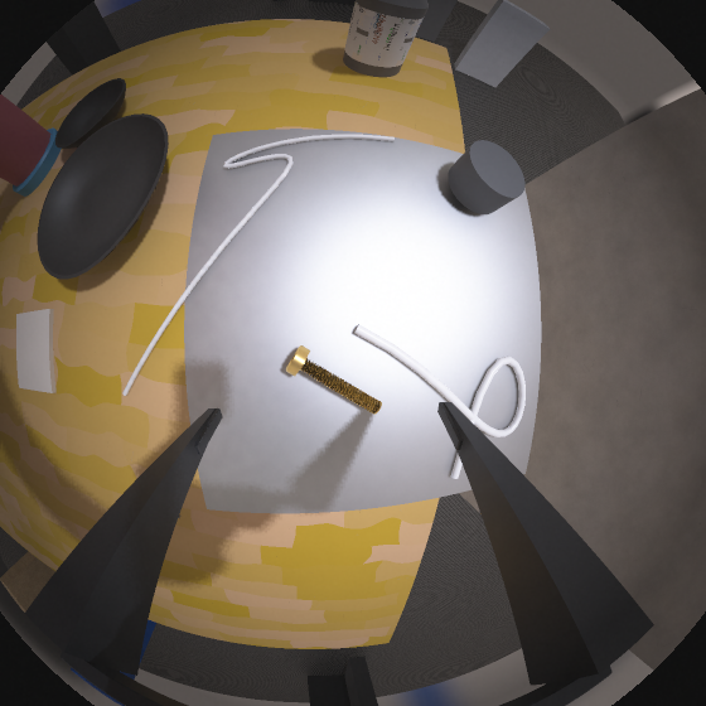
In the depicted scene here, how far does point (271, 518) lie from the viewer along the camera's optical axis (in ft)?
0.586

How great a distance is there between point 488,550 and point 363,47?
2163 mm

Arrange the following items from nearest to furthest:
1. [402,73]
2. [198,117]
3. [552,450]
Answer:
1. [198,117]
2. [402,73]
3. [552,450]

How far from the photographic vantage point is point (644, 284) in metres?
0.223

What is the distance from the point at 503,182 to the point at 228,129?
0.224m

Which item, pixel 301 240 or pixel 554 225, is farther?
pixel 554 225

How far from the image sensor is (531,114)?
122.0 cm

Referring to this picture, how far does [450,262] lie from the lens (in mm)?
189

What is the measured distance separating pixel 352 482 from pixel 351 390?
0.075 metres

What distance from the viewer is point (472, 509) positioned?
1.251 meters

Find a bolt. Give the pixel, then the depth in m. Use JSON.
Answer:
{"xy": [332, 381], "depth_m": 0.166}

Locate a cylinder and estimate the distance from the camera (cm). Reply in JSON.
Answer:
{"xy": [486, 178], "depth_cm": 15.2}

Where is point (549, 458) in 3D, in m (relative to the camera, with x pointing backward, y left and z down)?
(-0.395, -0.371, 0.199)

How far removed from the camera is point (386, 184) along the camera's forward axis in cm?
17.8

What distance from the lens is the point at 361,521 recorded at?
0.190m

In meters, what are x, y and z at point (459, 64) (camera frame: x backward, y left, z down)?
(-1.039, -0.760, -2.056)

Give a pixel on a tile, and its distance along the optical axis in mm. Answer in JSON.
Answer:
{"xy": [47, 351], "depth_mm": 131}

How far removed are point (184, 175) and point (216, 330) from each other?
0.131 metres

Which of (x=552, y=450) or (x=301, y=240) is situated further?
(x=552, y=450)

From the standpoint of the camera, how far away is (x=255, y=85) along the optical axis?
153 mm

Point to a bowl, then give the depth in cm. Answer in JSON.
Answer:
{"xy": [104, 197], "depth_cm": 13.5}
